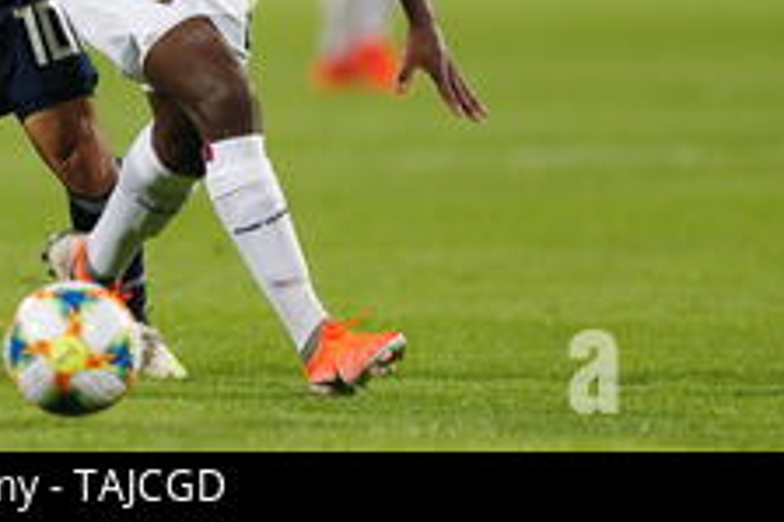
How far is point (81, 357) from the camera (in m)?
14.789
